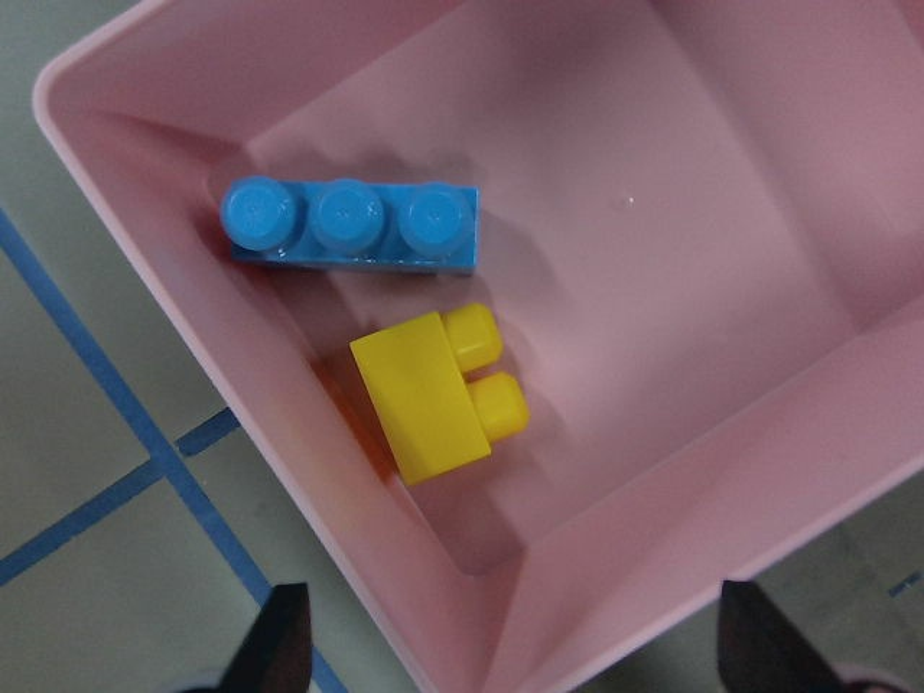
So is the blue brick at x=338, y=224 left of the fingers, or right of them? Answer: left
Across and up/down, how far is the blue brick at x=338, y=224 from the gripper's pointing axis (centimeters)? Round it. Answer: left by 6 cm / up by 9 cm
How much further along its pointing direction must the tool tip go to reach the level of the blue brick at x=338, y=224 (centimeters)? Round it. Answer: 8 cm
